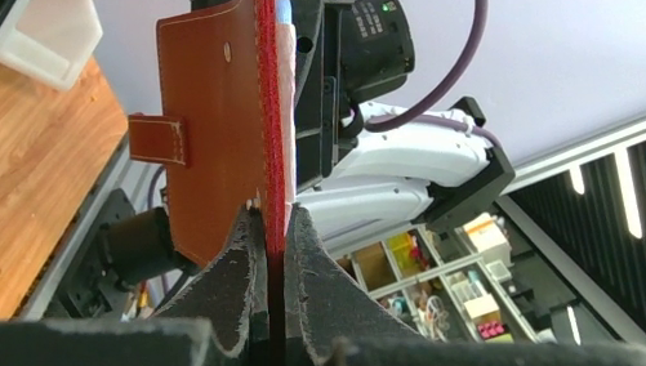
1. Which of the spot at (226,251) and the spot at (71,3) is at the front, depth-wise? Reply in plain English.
Of the spot at (226,251) and the spot at (71,3), the shallower in depth is the spot at (226,251).
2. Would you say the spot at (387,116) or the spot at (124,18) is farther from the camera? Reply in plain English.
Comparing the spot at (124,18) and the spot at (387,116), the more distant object is the spot at (124,18).
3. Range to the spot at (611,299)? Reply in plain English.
In camera coordinates, the spot at (611,299) has a depth of 172.0 inches.
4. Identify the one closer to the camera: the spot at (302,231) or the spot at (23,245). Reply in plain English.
Between the spot at (302,231) and the spot at (23,245), the one closer to the camera is the spot at (302,231).
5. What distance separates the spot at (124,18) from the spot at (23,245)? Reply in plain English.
The spot at (124,18) and the spot at (23,245) are 16.3 inches apart.
